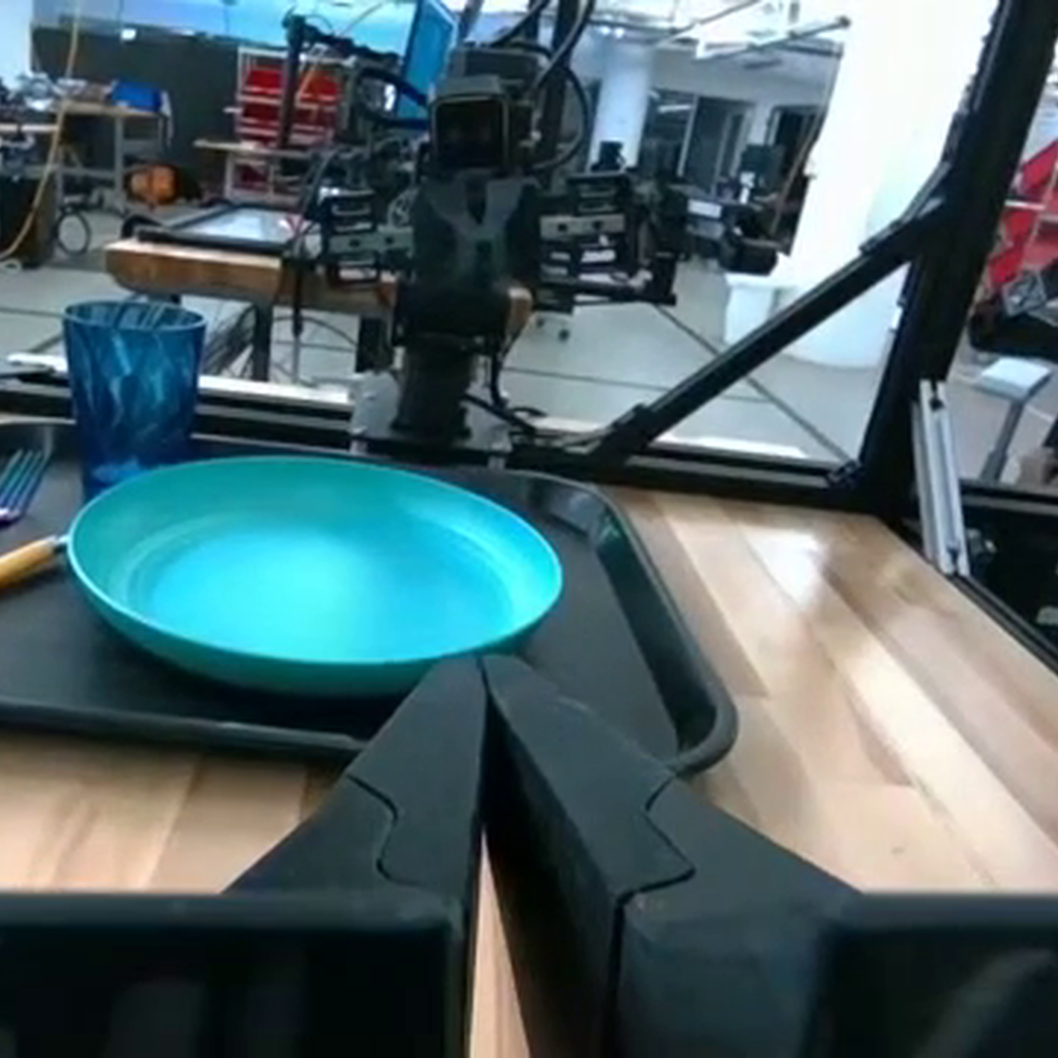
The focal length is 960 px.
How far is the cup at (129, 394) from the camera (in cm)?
59.4
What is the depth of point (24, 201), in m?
5.71
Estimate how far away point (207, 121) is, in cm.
561.5
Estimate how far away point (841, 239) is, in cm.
506.3
